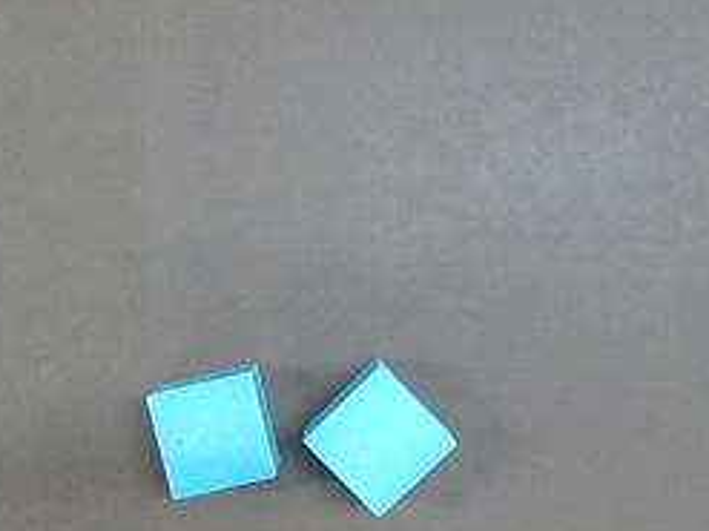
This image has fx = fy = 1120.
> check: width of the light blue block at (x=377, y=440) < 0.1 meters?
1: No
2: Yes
2
